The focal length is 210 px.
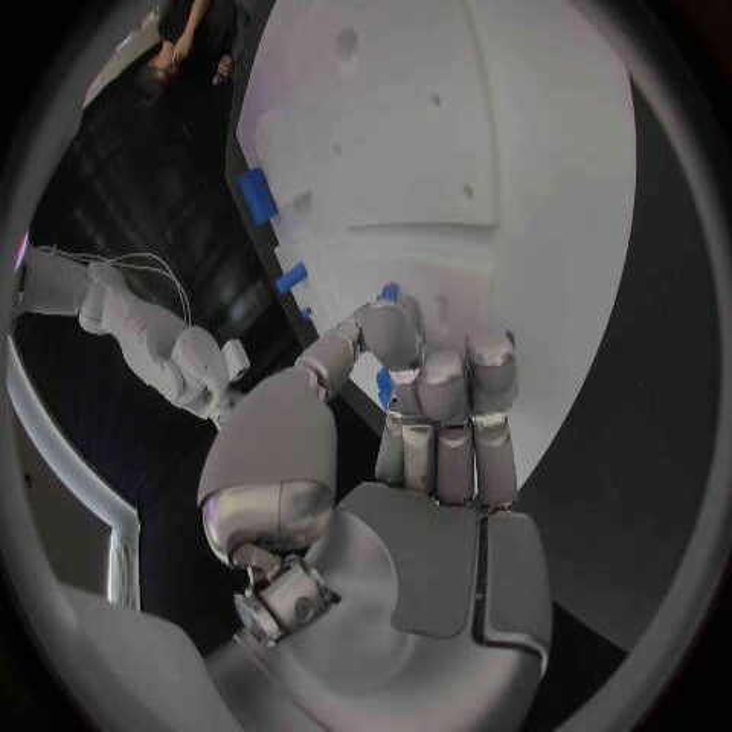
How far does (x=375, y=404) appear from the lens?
0.37 m

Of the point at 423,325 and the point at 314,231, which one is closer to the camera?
the point at 423,325

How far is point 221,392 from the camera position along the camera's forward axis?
291 mm

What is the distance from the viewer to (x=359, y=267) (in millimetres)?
152

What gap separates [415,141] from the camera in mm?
66

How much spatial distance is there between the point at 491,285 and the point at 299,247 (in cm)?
20.3

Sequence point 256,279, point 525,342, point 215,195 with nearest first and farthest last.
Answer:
point 525,342 → point 215,195 → point 256,279

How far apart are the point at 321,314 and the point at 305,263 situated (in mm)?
67

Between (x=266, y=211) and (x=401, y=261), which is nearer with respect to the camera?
(x=401, y=261)

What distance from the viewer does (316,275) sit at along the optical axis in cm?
22.1

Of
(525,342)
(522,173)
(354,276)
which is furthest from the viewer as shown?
(354,276)

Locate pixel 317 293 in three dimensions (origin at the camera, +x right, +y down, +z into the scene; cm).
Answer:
(-6.4, -7.1, 24.5)

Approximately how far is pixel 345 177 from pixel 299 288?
201 millimetres

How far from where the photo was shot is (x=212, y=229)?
66.2 cm

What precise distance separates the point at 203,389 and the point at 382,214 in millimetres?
354

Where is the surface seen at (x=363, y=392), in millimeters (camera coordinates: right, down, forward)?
(-12, 38, 393)

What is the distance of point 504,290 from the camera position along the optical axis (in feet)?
0.27

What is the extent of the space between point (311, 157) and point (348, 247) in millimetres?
65

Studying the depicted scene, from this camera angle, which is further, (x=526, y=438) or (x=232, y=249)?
(x=232, y=249)

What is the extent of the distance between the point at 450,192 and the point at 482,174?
0.051 ft

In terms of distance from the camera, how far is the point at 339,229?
155 millimetres

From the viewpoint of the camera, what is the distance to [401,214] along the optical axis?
9.5 centimetres

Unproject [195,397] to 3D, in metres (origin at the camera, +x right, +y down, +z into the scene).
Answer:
(-0.285, 0.040, 0.271)
